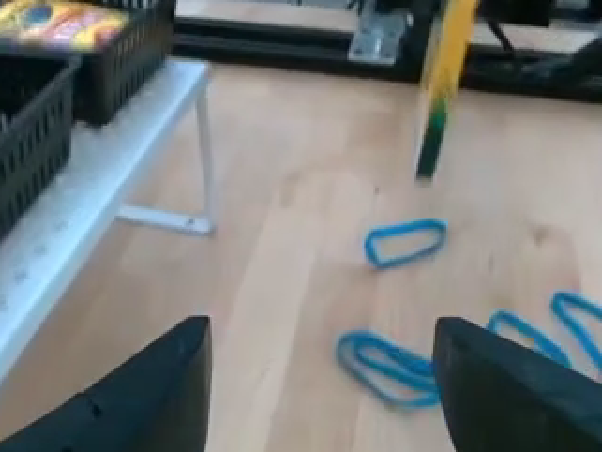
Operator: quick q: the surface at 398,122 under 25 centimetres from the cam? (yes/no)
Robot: no
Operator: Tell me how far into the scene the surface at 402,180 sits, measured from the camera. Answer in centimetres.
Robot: 52.5 centimetres
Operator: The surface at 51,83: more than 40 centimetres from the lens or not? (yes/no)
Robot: no
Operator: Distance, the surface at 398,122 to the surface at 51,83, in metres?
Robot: 0.378 metres
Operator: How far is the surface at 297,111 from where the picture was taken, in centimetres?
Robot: 60.5 centimetres
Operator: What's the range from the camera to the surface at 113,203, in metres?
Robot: 0.286 metres
